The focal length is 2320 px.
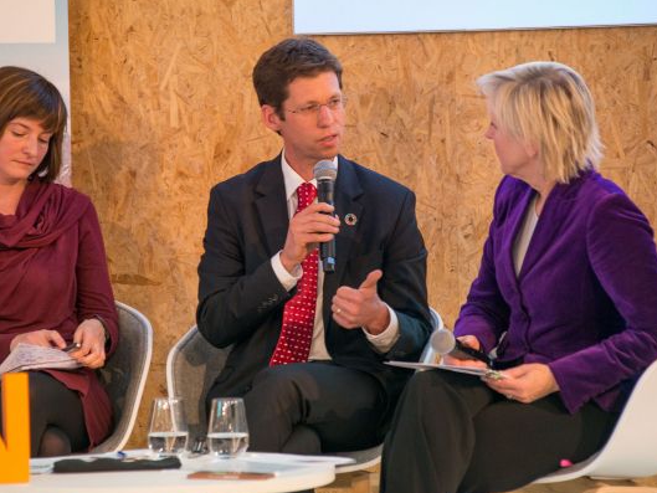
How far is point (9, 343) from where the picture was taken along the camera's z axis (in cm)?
638

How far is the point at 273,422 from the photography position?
560cm

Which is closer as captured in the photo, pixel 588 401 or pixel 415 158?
pixel 588 401

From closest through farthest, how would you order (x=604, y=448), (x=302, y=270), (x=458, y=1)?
(x=604, y=448) → (x=302, y=270) → (x=458, y=1)

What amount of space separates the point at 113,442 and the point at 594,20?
233 centimetres

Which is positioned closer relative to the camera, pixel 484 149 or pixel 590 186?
pixel 590 186

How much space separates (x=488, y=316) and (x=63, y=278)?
1.32 m

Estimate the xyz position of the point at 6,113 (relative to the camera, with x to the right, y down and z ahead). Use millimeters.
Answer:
(-936, -387, 6734)

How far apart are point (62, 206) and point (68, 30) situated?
1407 millimetres

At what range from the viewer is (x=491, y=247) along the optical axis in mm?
6266

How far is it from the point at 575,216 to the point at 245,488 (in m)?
1.97

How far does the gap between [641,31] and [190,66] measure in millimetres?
1590

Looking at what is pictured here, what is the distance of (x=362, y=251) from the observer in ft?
21.4

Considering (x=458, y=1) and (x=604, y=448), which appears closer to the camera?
(x=604, y=448)

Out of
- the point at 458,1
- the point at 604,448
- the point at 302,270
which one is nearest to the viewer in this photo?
the point at 604,448

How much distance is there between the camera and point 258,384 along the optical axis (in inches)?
228

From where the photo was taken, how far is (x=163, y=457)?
15.2 feet

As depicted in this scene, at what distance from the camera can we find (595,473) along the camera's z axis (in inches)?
211

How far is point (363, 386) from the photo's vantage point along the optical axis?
19.7 ft

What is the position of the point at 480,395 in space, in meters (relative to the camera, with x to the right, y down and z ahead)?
(0.35, 0.35, 5.38)

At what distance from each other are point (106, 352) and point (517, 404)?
5.85 feet

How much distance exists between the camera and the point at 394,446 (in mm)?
5288

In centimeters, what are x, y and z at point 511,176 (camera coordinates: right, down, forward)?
(49, -19, 626)
